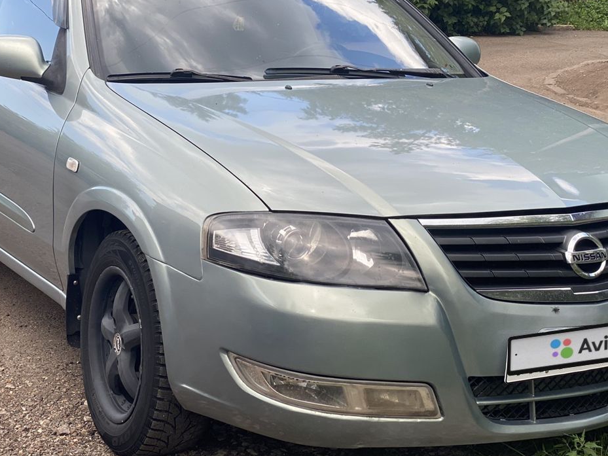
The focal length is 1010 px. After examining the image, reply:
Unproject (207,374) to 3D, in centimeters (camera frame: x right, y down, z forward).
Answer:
(-26, 39, 271)

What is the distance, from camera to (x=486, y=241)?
2.62 m

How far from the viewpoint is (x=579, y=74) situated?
430 inches

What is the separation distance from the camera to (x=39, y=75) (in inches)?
138

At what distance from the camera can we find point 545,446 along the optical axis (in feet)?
10.0

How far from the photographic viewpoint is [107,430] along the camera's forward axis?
3137mm

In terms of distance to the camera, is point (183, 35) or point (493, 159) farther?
point (183, 35)

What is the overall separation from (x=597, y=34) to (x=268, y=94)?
42.0 feet

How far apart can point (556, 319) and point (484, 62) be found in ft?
32.4

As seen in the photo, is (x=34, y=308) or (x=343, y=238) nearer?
(x=343, y=238)

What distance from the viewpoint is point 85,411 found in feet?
11.4

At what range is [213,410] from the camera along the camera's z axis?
9.09 ft

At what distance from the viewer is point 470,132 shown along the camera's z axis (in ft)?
10.3

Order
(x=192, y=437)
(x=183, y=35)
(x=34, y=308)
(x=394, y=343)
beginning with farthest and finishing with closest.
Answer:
1. (x=34, y=308)
2. (x=183, y=35)
3. (x=192, y=437)
4. (x=394, y=343)

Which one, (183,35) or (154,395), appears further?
(183,35)

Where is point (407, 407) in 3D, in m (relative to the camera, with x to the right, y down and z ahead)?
(0.27, 0.47, 2.64)

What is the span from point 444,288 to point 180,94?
4.06 ft

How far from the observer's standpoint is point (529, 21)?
586 inches

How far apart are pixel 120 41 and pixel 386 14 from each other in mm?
1257

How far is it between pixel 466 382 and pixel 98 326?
1.25m

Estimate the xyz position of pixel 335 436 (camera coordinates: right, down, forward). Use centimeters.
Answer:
(8, 55, 267)

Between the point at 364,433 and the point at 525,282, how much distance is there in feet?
1.90

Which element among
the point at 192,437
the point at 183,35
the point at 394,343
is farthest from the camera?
the point at 183,35
